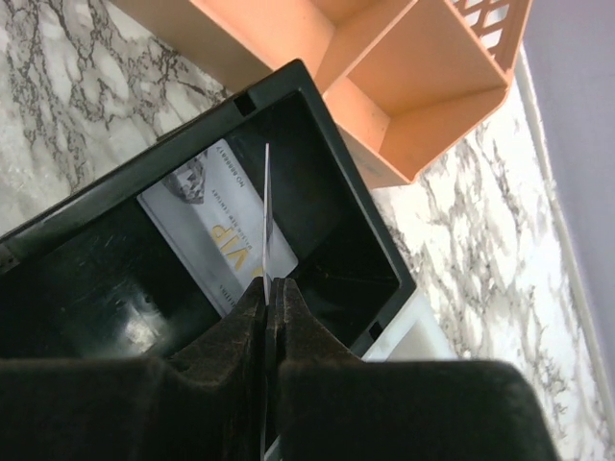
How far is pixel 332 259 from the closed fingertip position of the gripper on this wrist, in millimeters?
78

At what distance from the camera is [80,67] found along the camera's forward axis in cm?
18.4

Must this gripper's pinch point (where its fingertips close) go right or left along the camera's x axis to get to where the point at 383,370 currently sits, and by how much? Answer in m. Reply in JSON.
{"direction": "right", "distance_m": 0.018}

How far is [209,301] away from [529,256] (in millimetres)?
358

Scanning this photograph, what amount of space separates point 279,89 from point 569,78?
400mm

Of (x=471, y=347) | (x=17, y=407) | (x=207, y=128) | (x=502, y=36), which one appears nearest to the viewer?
(x=17, y=407)

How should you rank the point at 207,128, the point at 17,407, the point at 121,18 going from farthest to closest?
the point at 121,18, the point at 207,128, the point at 17,407

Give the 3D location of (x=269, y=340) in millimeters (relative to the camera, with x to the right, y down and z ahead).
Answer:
(-8, 24, 89)

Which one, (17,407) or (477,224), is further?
(477,224)

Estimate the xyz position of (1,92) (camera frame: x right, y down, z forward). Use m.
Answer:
(-0.127, -0.057, 0.166)

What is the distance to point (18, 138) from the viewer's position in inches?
6.69

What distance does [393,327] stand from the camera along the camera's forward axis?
0.19m

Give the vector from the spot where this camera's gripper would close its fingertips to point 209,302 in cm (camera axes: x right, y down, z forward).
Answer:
(-4.0, 1.9, 7.1)

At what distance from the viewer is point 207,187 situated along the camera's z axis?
213 mm

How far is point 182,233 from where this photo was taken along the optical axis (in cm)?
20.9

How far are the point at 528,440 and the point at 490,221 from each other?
1.294 feet

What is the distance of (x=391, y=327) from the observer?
0.19 metres

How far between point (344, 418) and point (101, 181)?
112 millimetres

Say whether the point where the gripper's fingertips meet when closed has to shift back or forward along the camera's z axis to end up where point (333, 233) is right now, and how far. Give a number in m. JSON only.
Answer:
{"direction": "forward", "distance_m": 0.059}

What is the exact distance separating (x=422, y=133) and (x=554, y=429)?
0.41 metres

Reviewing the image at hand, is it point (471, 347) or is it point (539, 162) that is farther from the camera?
point (539, 162)

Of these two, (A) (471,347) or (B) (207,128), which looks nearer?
(B) (207,128)

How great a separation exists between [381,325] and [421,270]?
15.4cm

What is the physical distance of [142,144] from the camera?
0.20 meters

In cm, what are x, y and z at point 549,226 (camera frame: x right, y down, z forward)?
(26.5, -0.5, 46.5)

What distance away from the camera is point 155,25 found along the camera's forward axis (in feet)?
0.65

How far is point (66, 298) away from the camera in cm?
17.8
